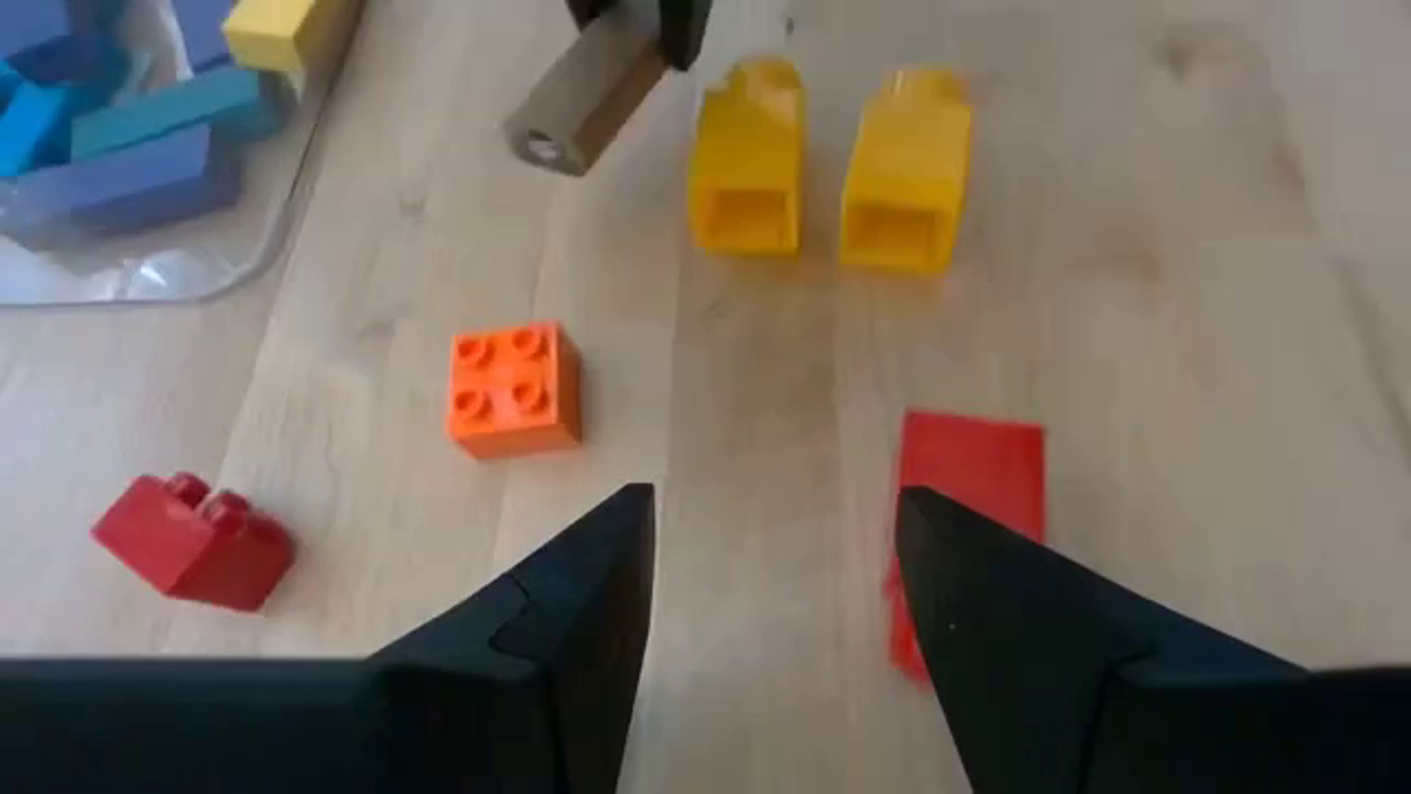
please estimate depth for the orange block at x=514, y=387
Its depth is about 19.3 cm.
Determine whether the orange block at x=514, y=387 is narrower than 5.5 cm.
yes
what's the real distance the flat red block at x=984, y=464 to the orange block at x=514, y=387
I get 12.0 cm.
How far does the flat red block at x=984, y=464 lie from the point of view of this shot?
The depth is 15.8 cm.
